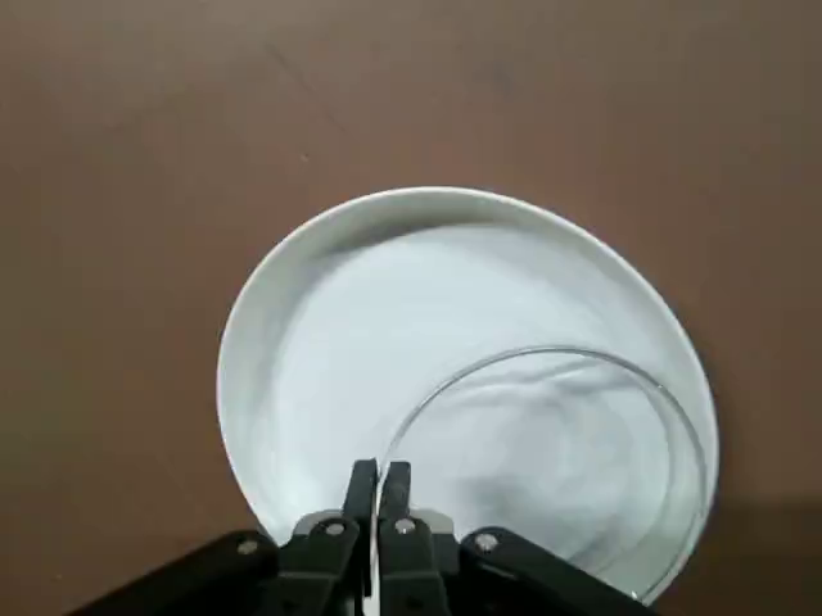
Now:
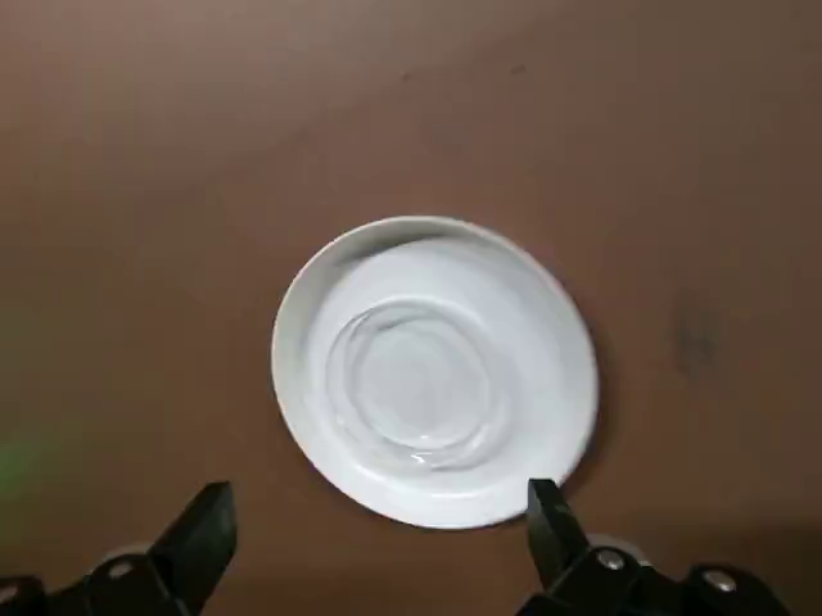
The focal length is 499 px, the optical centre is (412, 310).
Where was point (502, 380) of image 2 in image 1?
[539, 439]
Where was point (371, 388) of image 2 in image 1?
[353, 440]
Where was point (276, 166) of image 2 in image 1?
[219, 125]
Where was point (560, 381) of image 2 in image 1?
[627, 446]
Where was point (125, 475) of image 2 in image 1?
[37, 530]
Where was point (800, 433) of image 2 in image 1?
out of view
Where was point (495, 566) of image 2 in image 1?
out of view
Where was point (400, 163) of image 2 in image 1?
[396, 121]
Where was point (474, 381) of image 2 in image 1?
[498, 438]
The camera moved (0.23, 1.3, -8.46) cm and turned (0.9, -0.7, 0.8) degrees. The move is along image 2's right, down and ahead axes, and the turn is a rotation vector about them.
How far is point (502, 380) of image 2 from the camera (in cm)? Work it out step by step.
Match in image 1: (539, 439)
Lens distortion: small
Corrected for the turn = (539, 439) rotated by (-0.9, 0.7, -0.8) degrees = (548, 446)
Parallax in y = 446 - 380 = 66 px
Pixels from centre = 446 - 310 = 136 px
Depth = (focal length * move down - pixels from centre * move ahead) / parallax = (499 * 1.3 - 136 * (-8.46)) / 66 = (648.7 - (-1150.56)) / 66 = 1799.26 / 66 = 27.3 cm
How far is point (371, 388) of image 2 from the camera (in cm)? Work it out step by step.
Match in image 1: (353, 440)
Lens distortion: small
Corrected for the turn = (353, 440) rotated by (-0.9, 0.7, -0.8) degrees = (361, 449)
Parallax in y = 449 - 388 = 61 px
Pixels from centre = 449 - 310 = 139 px
Depth = (focal length * move down - pixels from centre * move ahead) / parallax = (499 * 1.3 - 139 * (-8.46)) / 61 = (648.7 - (-1175.94)) / 61 = 1824.64 / 61 = 29.9 cm
